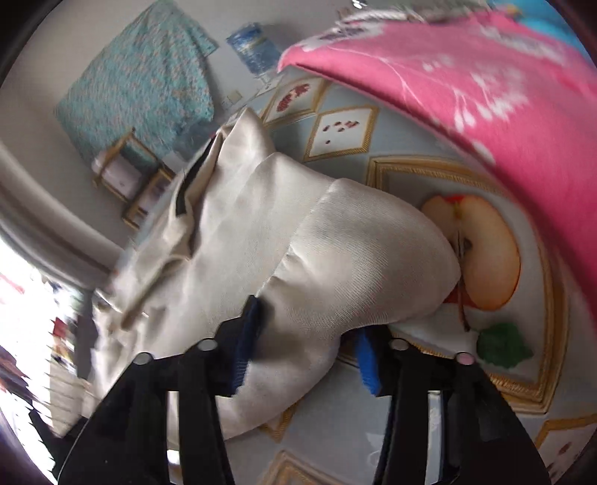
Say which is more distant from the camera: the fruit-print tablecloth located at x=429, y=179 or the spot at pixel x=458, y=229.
The fruit-print tablecloth located at x=429, y=179.

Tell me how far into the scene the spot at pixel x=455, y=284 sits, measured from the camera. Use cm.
9.3 cm.

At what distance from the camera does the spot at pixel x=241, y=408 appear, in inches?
3.9 in.

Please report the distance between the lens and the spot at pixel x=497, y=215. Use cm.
9.5 cm.

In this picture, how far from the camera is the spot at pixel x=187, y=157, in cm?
145.7 cm.

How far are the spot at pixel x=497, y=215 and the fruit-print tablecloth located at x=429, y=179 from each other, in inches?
2.0 in.

